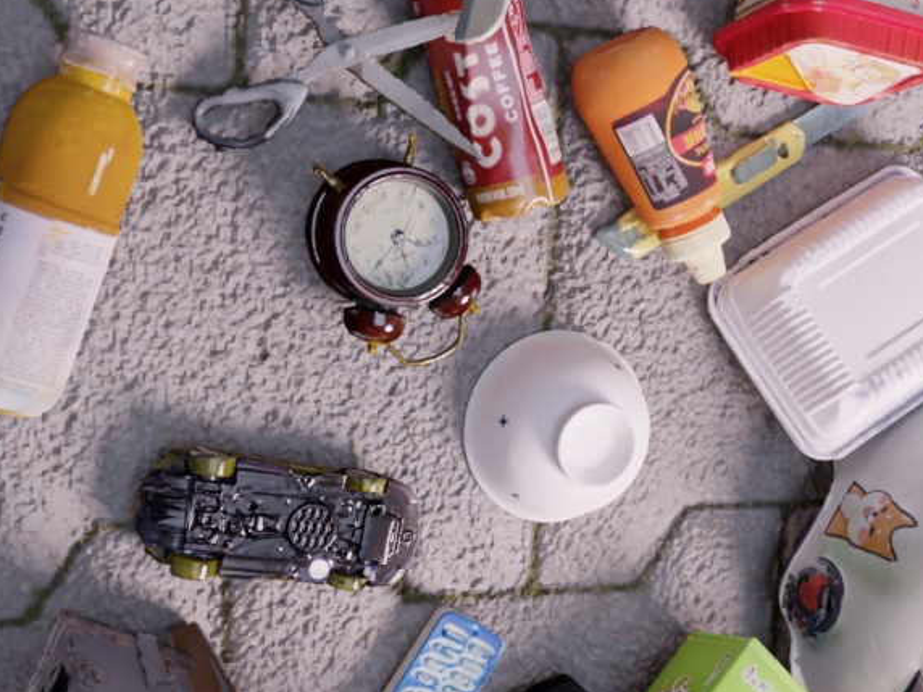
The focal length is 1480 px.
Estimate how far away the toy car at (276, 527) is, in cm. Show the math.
Endpoints: (135, 509), (418, 525)
Physical span ≈ 15.6 cm
Apparent span = √((418 − 135)² + (525 − 509)²) = 283 px
Distance = focal length × physical span ÷ apparent span = 1480 × 15.6 ÷ 283 = 81.6 cm
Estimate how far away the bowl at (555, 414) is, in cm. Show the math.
Endpoints: (555, 330), (555, 523)
Physical span ≈ 11.3 cm
Apparent span = 523 − 330 = 193 px
Distance = focal length × physical span ÷ apparent span = 1480 × 11.3 ÷ 193 = 86.7 cm
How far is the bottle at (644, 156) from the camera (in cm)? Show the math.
Endpoints: (595, 48), (724, 273)
Physical span ≈ 14.9 cm
Apparent span = √((724 − 595)² + (273 − 48)²) = 259 px
Distance = focal length × physical span ÷ apparent span = 1480 × 14.9 ÷ 259 = 85.1 cm
